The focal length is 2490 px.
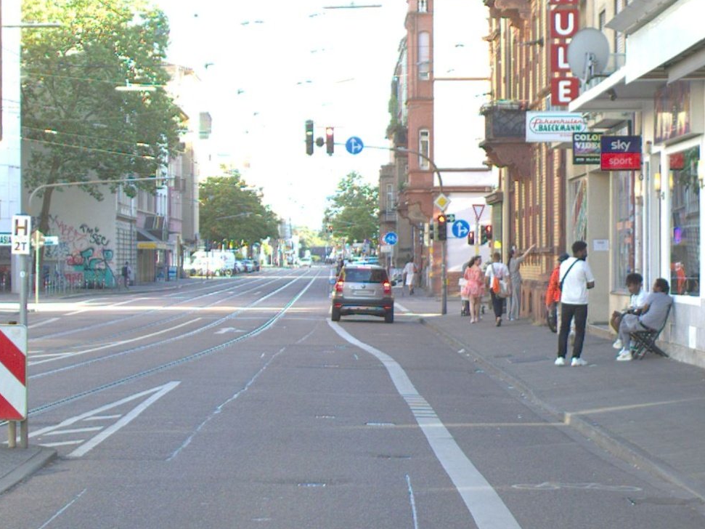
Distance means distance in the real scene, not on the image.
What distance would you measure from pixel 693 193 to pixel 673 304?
6.60 feet

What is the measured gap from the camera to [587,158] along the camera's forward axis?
178ft

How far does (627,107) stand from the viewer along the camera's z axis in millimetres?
40399

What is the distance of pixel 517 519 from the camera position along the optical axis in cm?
1491

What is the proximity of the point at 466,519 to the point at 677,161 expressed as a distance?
2511cm

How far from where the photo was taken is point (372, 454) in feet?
67.7

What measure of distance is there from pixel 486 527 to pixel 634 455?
281 inches

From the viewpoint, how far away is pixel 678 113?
123 ft

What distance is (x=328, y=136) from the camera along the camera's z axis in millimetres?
78166

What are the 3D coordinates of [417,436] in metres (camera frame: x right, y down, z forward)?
(0.59, 1.57, 22.78)

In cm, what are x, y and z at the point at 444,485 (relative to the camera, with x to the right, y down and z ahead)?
(64, 151, 1714)

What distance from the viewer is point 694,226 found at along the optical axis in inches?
1467

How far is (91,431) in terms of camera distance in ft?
75.1

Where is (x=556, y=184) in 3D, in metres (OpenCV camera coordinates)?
(5.23, -2.04, 63.79)

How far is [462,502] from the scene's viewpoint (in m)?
15.9
